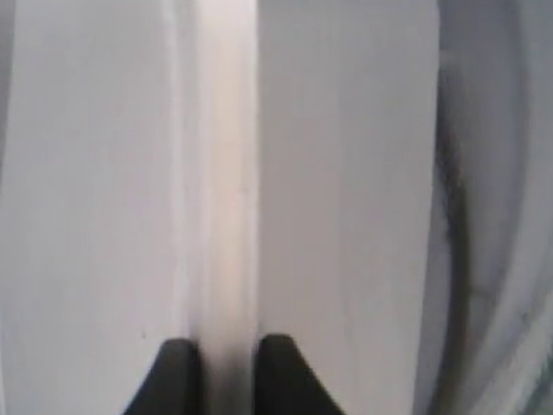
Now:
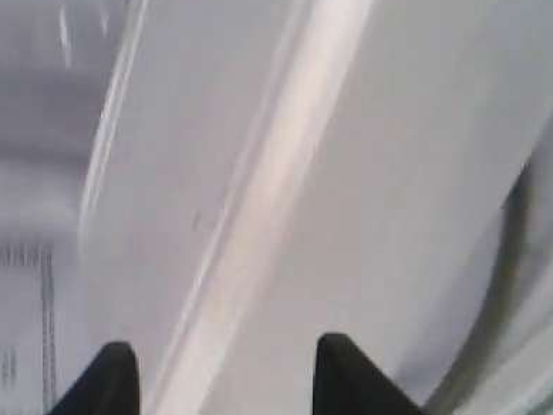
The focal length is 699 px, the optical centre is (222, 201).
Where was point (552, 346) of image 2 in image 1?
[501, 396]
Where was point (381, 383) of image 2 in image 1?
on the gripper
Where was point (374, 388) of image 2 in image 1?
on the gripper
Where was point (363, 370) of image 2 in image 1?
on the gripper
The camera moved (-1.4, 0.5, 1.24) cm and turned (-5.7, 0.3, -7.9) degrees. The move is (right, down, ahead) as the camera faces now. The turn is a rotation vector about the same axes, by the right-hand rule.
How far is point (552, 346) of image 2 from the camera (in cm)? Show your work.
In image 1: (501, 396)
Lens distortion: small
With the camera's turn undone = (501, 396) rotated by (5.7, -0.3, 7.9) degrees = (466, 358)
Disparity in x = 466 - 552 = -86 px
Pixels from centre = 466 - 222 = 244 px
Depth = (focal length * move right - pixels from centre * move ahead) / disparity = (699 * (-1.4) - 244 * 1.24) / (-86) = (-978.6 - 302.56) / (-86) = -1281.16 / (-86) = 14.9 cm
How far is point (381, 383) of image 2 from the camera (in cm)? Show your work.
In image 1: it moves with the camera, so can't triangulate
Depth ~ 9.9 cm
